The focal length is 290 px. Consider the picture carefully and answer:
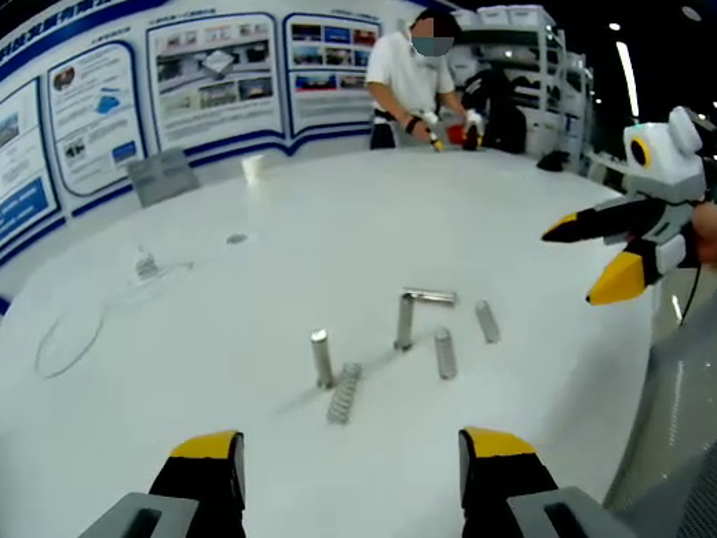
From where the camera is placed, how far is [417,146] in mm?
1423

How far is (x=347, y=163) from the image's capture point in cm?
102.9

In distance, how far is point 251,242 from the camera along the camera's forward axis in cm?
47.2

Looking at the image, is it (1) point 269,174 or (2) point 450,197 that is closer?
(2) point 450,197

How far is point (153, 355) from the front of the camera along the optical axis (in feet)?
0.834

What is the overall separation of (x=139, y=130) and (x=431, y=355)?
2181mm

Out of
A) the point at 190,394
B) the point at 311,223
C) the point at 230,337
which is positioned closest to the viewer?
the point at 190,394

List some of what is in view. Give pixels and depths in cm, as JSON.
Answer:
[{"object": "table", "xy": [373, 213], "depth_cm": 56.2}, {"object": "pins", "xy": [322, 357], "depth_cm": 20.4}]

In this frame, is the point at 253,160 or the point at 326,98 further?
the point at 326,98

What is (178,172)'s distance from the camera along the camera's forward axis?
154.3 centimetres

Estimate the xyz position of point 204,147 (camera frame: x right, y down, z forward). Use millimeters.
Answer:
(-1094, -904, 1775)

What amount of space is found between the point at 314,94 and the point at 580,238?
240.7 cm

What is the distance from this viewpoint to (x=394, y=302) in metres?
0.326

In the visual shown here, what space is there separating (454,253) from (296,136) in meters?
2.167

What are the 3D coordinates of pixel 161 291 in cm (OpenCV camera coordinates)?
(-29.1, 2.6, 36.1)

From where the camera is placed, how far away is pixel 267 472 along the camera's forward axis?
6.34 inches

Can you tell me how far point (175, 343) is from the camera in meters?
0.272

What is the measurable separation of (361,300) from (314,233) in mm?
204
